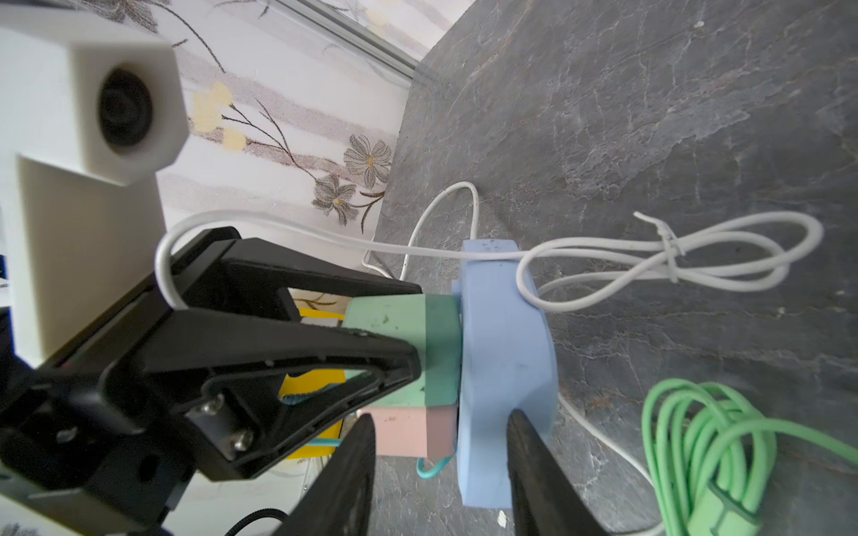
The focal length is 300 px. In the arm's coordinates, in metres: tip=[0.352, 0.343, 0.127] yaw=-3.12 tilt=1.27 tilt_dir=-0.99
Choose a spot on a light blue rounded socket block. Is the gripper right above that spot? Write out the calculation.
Light blue rounded socket block: at (507, 347)
Going straight down, the gripper lands at: (466, 432)
Offset right in the image: about 0.018 m
Offset up in the image: about 0.024 m
Image right, in the arm's axes = (cos(yaw), sin(yaw)) = (cos(-3.12), sin(-3.12)) = (-1.000, -0.022)
Image up, in the arm's axes = (-sin(yaw), cos(yaw)) = (0.022, -1.000)
Move = offset right * image right + offset up * image up = 0.018 * (-1.000, -0.022) + 0.024 * (0.022, -1.000) = (-0.017, -0.024) m
New position = tip + move = (0.352, 0.343) + (-0.017, -0.024) = (0.335, 0.319) m
Length of the move = sqrt((-0.017)^2 + (-0.024)^2) = 0.029 m
Lined up (within 0.02 m)? 0.029 >= 0.02, so no
